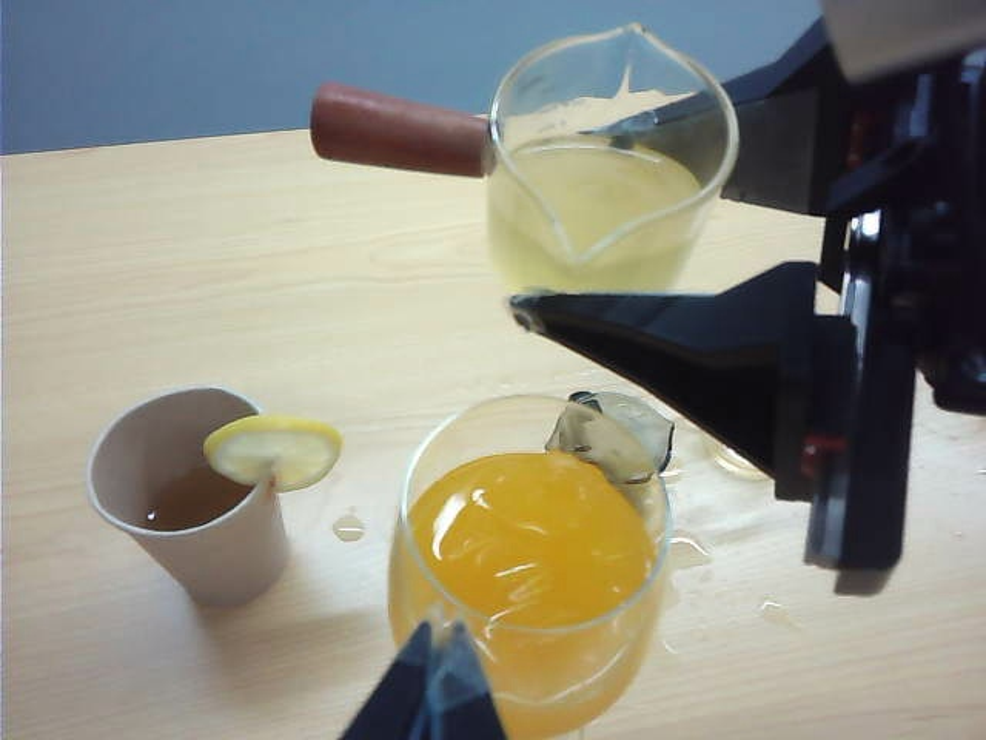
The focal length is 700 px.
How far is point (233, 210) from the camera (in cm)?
56.0
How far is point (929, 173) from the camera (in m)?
0.145
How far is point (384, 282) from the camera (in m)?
0.511
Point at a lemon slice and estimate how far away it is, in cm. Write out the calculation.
Pixel: (275, 447)
Endpoints: (204, 453), (339, 453)
Apparent size = 339 - 204 = 135 px
True size ~ 5.3 cm
Distance = focal length * true size / apparent size = 700 * 5.3 / 135 = 27.5 cm
